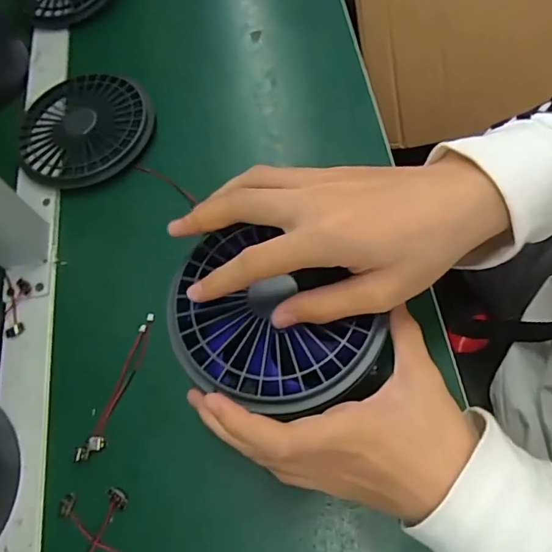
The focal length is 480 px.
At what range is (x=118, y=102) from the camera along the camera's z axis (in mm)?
457

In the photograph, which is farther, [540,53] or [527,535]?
[540,53]

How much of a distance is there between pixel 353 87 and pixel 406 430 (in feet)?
1.114

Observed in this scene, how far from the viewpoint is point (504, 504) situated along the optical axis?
0.254 meters

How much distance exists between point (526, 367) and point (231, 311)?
12.30 inches

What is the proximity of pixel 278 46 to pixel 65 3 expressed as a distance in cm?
24.2

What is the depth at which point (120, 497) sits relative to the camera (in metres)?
0.323

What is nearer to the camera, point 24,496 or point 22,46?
point 24,496

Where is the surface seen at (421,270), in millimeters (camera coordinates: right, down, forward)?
(77, -3, 255)

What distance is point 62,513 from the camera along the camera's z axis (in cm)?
32.4

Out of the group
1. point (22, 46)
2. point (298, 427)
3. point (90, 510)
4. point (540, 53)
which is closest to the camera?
point (298, 427)

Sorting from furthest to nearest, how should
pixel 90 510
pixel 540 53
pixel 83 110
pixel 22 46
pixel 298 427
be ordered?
1. pixel 540 53
2. pixel 22 46
3. pixel 83 110
4. pixel 90 510
5. pixel 298 427

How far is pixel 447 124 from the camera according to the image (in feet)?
2.209

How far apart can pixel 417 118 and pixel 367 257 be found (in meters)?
0.495

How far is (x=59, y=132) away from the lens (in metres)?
0.443

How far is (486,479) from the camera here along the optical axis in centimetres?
25.8

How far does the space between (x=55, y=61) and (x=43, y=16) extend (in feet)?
0.177

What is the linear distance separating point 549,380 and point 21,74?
0.606m

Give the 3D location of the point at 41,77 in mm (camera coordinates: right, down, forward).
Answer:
(-260, -220, 532)

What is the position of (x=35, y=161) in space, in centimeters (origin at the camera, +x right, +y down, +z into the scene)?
(-22.2, -10.6, 44.3)

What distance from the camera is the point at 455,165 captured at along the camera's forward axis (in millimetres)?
262

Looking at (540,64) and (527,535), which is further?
(540,64)

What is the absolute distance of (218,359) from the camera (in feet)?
0.919
